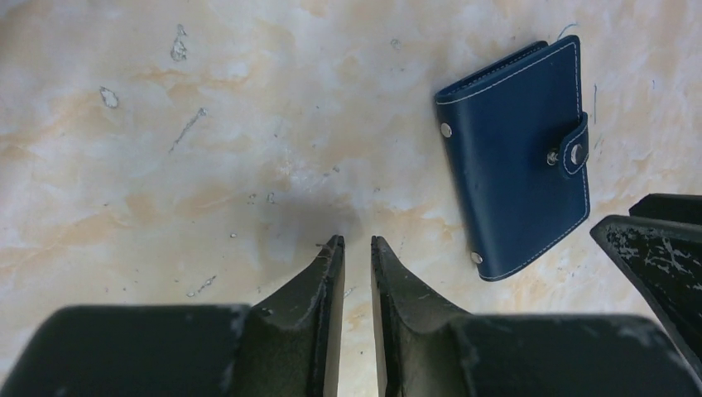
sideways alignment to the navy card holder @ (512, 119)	7.1 cm to the right
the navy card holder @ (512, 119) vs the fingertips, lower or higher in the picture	higher
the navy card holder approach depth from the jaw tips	5.1 cm
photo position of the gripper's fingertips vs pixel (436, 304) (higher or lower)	higher
